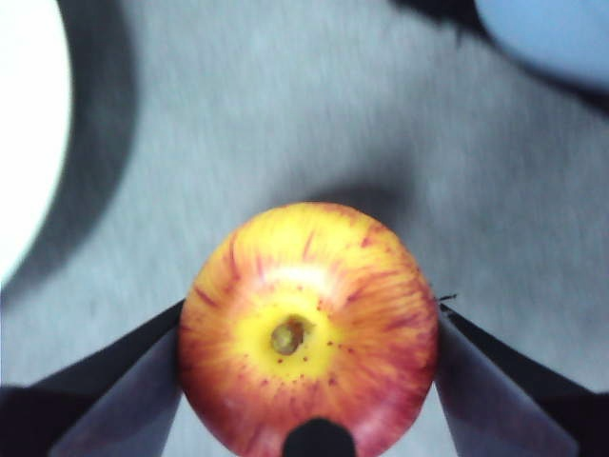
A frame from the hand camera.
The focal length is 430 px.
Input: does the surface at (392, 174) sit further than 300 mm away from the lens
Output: no
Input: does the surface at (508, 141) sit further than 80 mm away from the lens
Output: yes
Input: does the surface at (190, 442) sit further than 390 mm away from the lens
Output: no
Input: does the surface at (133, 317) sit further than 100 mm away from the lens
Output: yes
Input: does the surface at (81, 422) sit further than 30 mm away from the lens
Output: yes
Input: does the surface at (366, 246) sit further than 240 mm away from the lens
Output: no
